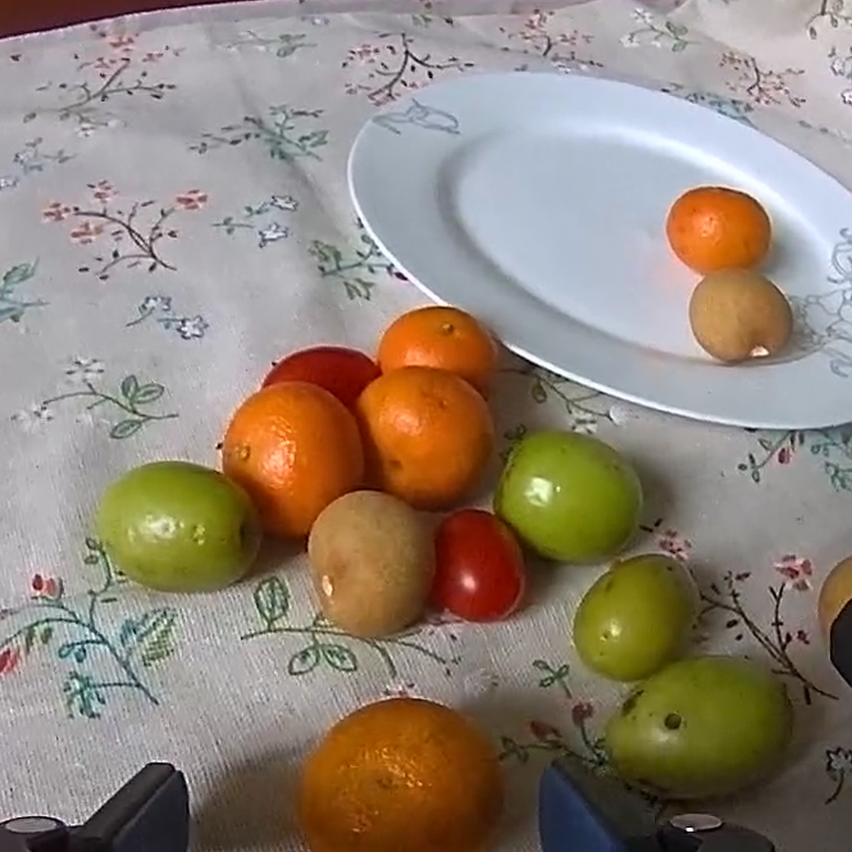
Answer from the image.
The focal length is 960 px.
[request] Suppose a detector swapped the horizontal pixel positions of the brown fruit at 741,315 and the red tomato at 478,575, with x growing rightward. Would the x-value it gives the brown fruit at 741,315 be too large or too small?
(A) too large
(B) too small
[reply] B
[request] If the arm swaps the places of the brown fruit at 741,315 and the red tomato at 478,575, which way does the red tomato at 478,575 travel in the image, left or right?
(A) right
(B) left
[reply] A
